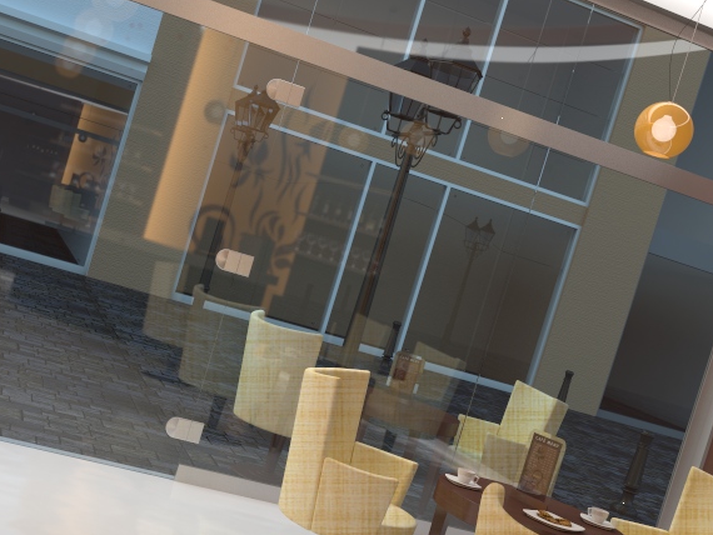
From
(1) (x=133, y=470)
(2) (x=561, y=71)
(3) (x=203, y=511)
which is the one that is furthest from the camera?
(2) (x=561, y=71)

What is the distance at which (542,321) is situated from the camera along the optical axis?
689 cm

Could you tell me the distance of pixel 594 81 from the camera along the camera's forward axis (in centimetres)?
684

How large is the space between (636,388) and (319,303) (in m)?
2.19

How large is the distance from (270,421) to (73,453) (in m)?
1.14

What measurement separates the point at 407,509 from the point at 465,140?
7.40 ft

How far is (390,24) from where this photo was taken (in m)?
6.41

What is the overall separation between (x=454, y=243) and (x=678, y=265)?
1.54m

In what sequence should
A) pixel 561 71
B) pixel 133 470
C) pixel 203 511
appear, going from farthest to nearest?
pixel 561 71, pixel 133 470, pixel 203 511

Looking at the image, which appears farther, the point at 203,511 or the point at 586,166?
the point at 586,166

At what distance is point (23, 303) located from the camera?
594cm

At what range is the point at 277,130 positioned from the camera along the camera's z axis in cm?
627

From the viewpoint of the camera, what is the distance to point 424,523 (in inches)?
267

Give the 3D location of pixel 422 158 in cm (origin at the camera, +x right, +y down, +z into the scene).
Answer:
(38, -64, 655)

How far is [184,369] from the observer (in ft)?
20.5

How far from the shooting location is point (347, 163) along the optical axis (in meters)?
6.42

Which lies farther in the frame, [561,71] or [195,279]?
[561,71]

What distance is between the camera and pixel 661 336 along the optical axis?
7.16 metres

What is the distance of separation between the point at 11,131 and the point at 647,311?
4011mm

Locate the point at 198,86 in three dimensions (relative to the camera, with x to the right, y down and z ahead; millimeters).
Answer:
(-874, -997, 6116)

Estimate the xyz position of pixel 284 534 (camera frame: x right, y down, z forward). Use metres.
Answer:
(-0.38, 1.43, 5.88)

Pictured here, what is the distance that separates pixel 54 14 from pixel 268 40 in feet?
3.82

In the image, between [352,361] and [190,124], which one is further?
[352,361]
